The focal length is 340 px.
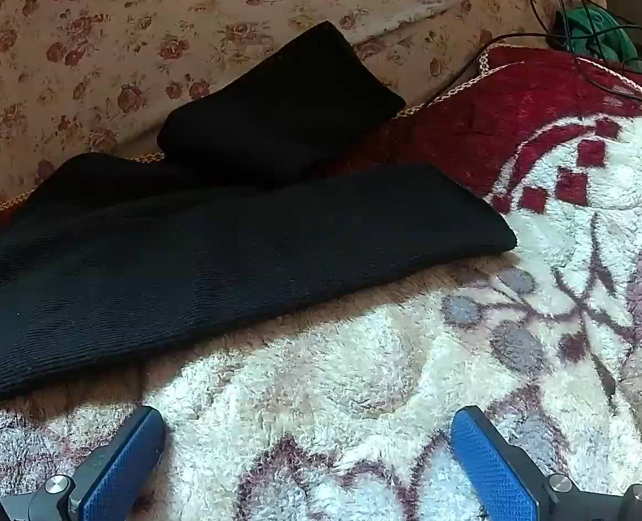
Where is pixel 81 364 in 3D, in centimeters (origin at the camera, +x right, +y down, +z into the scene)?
(-8.8, 3.5, 9.8)

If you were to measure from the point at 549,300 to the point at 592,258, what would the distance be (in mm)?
49

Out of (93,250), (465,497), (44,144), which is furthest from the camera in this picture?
(44,144)

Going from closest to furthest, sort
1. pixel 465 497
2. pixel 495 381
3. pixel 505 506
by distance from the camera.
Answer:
pixel 505 506 → pixel 465 497 → pixel 495 381

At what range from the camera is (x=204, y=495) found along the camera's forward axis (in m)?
0.077

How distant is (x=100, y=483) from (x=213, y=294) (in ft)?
0.284

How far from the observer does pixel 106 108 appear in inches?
9.85

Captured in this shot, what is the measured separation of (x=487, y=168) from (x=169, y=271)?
0.763 feet

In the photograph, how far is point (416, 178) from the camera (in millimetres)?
212

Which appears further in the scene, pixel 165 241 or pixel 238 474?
pixel 165 241

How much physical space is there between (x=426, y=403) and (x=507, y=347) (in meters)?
0.049

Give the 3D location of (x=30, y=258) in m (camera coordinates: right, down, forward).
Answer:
(-0.169, -0.010, 0.145)

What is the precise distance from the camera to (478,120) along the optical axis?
0.254 metres

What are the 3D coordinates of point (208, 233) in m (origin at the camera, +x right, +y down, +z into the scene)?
(-0.057, -0.015, 0.167)

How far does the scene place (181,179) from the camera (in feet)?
0.754

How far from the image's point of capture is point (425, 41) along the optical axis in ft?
0.908

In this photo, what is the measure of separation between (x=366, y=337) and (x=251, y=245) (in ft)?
0.227

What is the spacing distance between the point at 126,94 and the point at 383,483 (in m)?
0.343

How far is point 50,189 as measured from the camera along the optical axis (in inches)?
8.16

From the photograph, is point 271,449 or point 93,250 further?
point 93,250

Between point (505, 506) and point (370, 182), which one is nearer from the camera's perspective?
point (505, 506)

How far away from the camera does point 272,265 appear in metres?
0.148

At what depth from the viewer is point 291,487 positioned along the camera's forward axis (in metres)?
0.084
